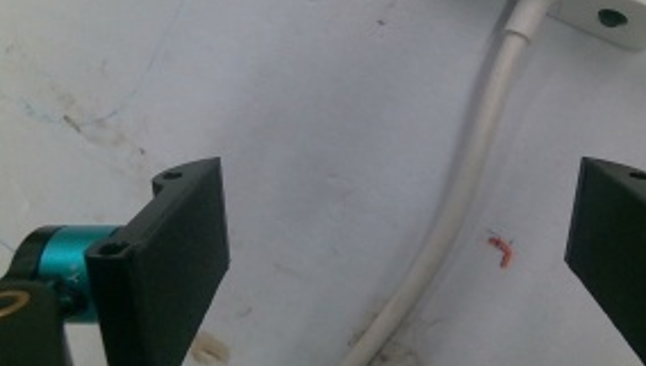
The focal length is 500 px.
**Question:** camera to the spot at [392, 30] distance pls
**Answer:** Approx. 0.182 meters

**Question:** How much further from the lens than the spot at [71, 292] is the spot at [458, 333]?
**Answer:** Approx. 0.089 meters

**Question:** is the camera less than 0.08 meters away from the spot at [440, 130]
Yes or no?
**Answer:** No

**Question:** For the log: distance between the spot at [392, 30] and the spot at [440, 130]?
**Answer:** Approx. 0.042 meters

